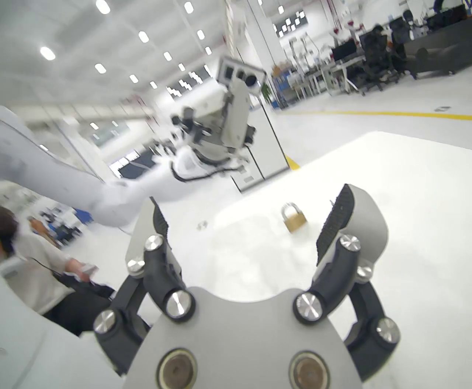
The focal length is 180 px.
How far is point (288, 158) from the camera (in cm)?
278.7
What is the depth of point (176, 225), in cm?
298.1
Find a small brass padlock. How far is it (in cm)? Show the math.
Pixel: (295, 220)
Edge pixels: (284, 221), (300, 210)
Apparent size = √((300 − 284)² + (221 − 210)²) = 19 px
Real size ≈ 4.2 cm
Distance = focal length × real size / apparent size = 180 × 4.2 / 19 = 39.8 cm
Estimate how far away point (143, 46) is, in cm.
457.7
